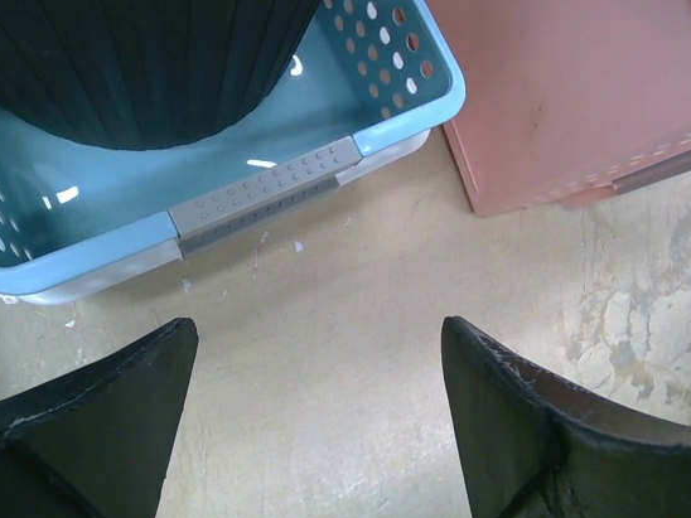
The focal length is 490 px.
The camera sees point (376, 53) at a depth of 26.2 centimetres.
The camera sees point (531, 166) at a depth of 28.6 centimetres.
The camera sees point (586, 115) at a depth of 24.0 centimetres.
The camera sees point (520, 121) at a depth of 28.1 centimetres.
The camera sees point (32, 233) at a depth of 22.9 centimetres.
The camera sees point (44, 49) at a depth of 15.0 centimetres.
